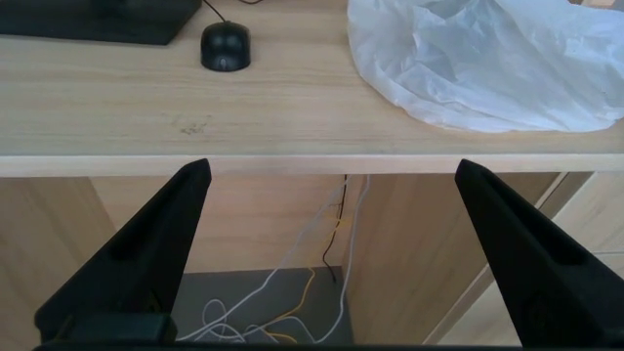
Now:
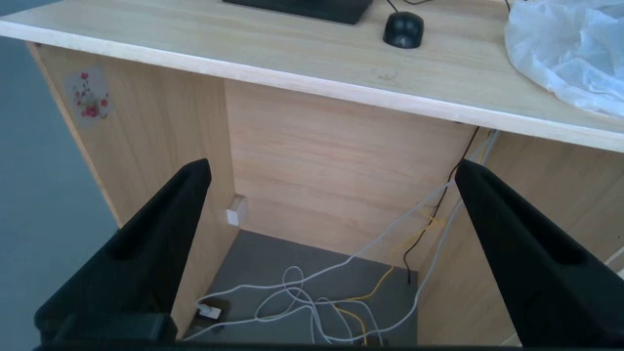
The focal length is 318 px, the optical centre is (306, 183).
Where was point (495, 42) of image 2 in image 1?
[340, 44]
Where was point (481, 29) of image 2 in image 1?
[327, 28]
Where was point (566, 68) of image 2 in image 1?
[410, 78]
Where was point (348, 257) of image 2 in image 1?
[270, 272]
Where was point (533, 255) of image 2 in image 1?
on the gripper
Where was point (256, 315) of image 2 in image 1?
out of view
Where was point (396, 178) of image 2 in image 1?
[295, 185]
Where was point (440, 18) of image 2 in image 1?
[280, 18]
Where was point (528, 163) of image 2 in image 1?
hidden
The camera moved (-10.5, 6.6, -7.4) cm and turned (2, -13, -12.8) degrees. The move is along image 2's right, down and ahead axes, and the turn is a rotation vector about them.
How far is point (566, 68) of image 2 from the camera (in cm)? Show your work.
Same point in image 1: (410, 78)
Lens distortion: too large to triangulate
Depth by eye ≈ 32.5 cm
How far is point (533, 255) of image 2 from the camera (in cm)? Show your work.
Same point in image 1: it moves with the camera, so can't triangulate
Depth by eye ≈ 8.3 cm
